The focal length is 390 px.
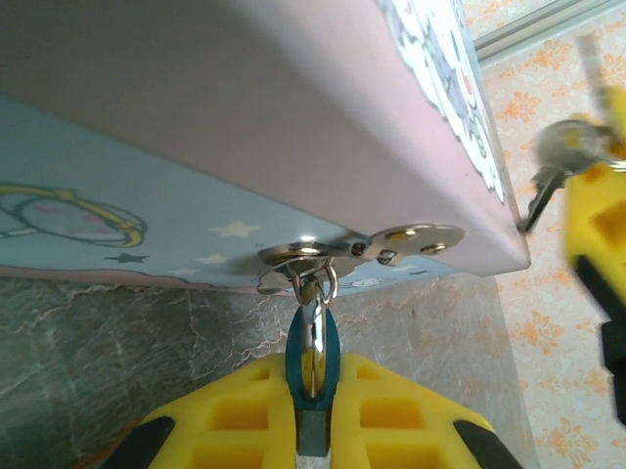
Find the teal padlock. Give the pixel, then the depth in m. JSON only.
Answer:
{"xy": [331, 354], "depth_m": 0.079}

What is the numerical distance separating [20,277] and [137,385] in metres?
0.032

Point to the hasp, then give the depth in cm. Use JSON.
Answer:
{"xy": [343, 248], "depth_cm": 7.3}

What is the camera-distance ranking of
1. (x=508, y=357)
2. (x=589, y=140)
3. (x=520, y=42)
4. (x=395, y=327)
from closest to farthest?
(x=589, y=140) < (x=395, y=327) < (x=508, y=357) < (x=520, y=42)

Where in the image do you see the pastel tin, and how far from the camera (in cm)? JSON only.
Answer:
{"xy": [245, 117], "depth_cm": 3.5}

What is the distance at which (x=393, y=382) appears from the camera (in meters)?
0.077

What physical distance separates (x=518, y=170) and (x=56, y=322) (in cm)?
67.2

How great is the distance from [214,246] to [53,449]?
47mm

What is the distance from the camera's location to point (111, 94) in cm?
3.1

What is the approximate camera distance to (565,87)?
1.965 feet

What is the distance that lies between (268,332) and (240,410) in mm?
52

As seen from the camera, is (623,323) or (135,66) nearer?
(135,66)

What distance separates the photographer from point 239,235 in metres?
0.063

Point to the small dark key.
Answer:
(539, 199)

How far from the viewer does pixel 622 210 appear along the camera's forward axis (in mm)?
94

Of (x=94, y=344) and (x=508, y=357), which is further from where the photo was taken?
(x=508, y=357)

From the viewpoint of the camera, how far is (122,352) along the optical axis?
82mm

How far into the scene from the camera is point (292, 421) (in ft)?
0.207

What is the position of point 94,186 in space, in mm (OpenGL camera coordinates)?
(-24, 5, -42)

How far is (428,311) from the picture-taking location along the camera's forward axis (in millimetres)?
259

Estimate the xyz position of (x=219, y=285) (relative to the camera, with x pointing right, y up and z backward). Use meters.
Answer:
(-0.023, -0.013, -0.101)
